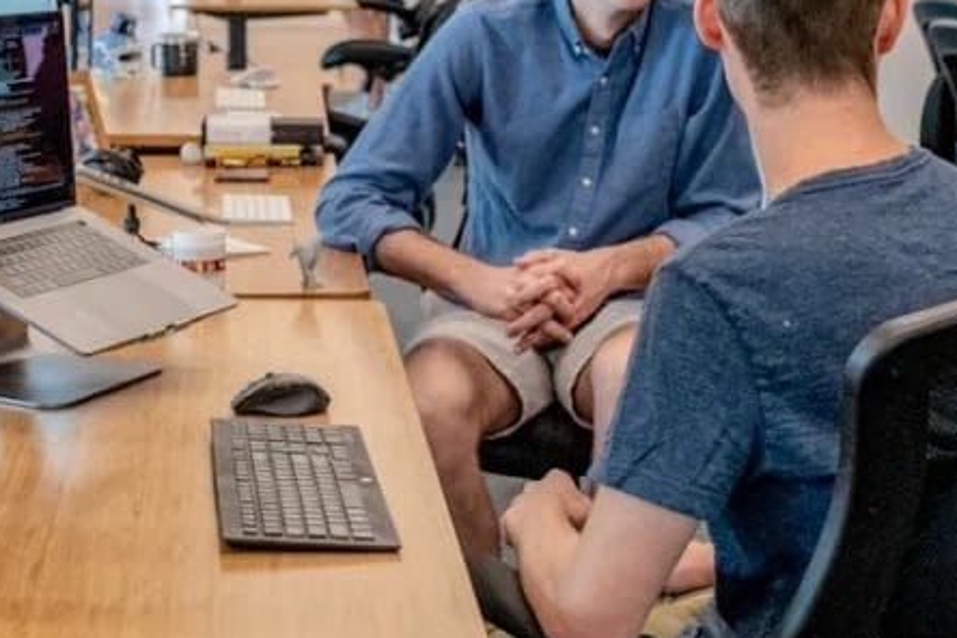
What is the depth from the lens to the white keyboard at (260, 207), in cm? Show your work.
Opposite edges: (218, 208), (293, 209)
Real size across the line of sight ≈ 11.8 cm
Apparent size = √((293 - 218)² + (209 - 208)²) = 75 px
Focal length ≈ 2180 px
Distance = focal length × real size / apparent size = 2180 × 11.8 / 75 = 343.0 cm
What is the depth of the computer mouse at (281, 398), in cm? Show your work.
Opposite edges: (232, 398), (331, 398)
Real size across the line of sight ≈ 10.4 cm
Apparent size = 331 - 232 = 99 px
Distance = focal length × real size / apparent size = 2180 × 10.4 / 99 = 229.0 cm
